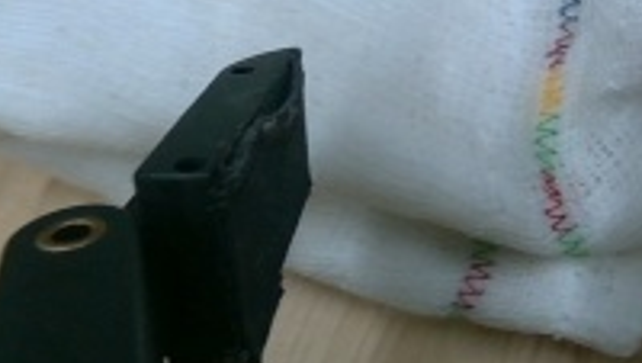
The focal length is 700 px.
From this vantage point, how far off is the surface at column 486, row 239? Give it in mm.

Roughly 112 mm

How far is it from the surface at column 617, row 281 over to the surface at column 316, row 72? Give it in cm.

Roughly 6.0 cm

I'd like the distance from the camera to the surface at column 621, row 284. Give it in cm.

Roughly 11.0 cm

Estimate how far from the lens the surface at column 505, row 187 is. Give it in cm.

Roughly 10.7 cm

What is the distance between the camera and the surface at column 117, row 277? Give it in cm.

Roughly 6.7 cm

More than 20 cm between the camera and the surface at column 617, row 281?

No

